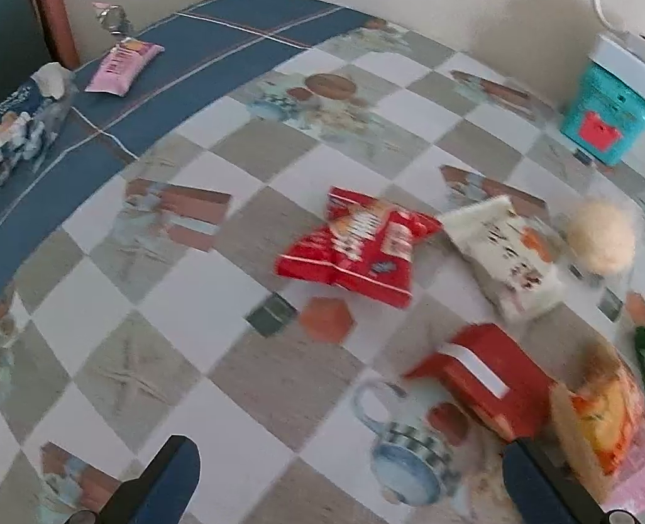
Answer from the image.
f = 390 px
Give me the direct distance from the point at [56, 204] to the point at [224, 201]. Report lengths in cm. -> ~15.7 centimetres
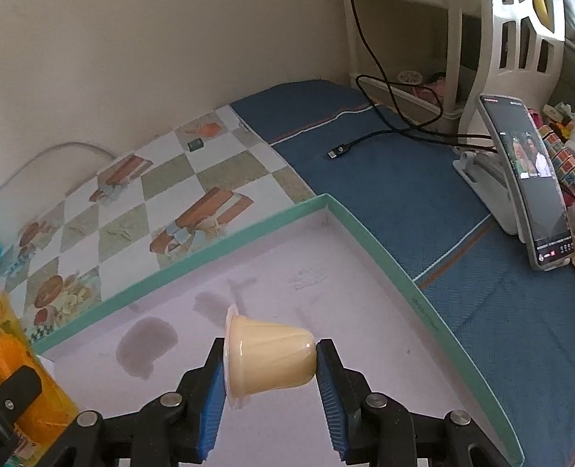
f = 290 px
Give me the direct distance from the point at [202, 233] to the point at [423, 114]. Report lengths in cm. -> ~34.2 centimetres
